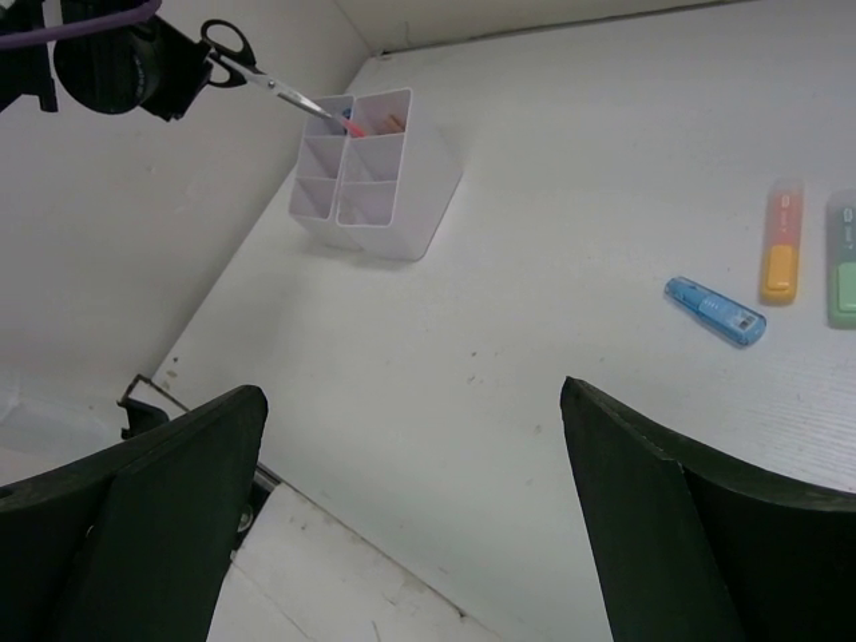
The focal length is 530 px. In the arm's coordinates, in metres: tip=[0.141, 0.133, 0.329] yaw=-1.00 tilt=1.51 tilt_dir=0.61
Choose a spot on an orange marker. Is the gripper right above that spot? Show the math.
Orange marker: pixel (780, 274)
Spot straight below the gripper: (642, 576)
Gap right in the picture ~ 0.155 m
Gap up in the picture ~ 0.197 m
Picture right, in the arm's axes = (cos(yaw), sin(yaw)) = (cos(-1.00), sin(-1.00)) = (0.540, -0.841)
Picture up, in the arm's axes = (-sin(yaw), cos(yaw)) = (0.841, 0.540)
Move = gap right * picture right + gap up * picture up = 0.155 * (0.540, -0.841) + 0.197 * (0.841, 0.540) = (0.249, -0.024) m
New position = tip + move = (0.141, 0.133) + (0.249, -0.024) = (0.390, 0.109) m
Length of the move = sqrt(0.249**2 + (-0.024)**2) = 0.250 m
Lined up (within 0.02 m)? 0.250 >= 0.02, so no
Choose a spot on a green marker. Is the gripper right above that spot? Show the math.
Green marker: pixel (836, 244)
Spot straight below the gripper: (642, 576)
Gap right in the picture ~ 0.199 m
Gap up in the picture ~ 0.214 m
Picture right, in the arm's axes = (cos(yaw), sin(yaw)) = (cos(-1.00), sin(-1.00)) = (0.540, -0.841)
Picture up, in the arm's axes = (-sin(yaw), cos(yaw)) = (0.841, 0.540)
Move = gap right * picture right + gap up * picture up = 0.199 * (0.540, -0.841) + 0.214 * (0.841, 0.540) = (0.287, -0.052) m
New position = tip + move = (0.141, 0.133) + (0.287, -0.052) = (0.428, 0.081) m
Length of the move = sqrt(0.287**2 + (-0.052)**2) = 0.292 m
Lined up (within 0.02 m)? 0.292 >= 0.02, so no
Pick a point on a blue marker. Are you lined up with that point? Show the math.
Blue marker: pixel (724, 314)
Spot straight below the gripper: (642, 576)
Gap right in the picture ~ 0.108 m
Gap up in the picture ~ 0.177 m
Picture right, in the arm's axes = (cos(yaw), sin(yaw)) = (cos(-1.00), sin(-1.00)) = (0.540, -0.841)
Picture up, in the arm's axes = (-sin(yaw), cos(yaw)) = (0.841, 0.540)
Move = gap right * picture right + gap up * picture up = 0.108 * (0.540, -0.841) + 0.177 * (0.841, 0.540) = (0.207, 0.005) m
New position = tip + move = (0.141, 0.133) + (0.207, 0.005) = (0.348, 0.138) m
Length of the move = sqrt(0.207**2 + 0.005**2) = 0.207 m
Lined up (within 0.02 m)? 0.207 >= 0.02, so no
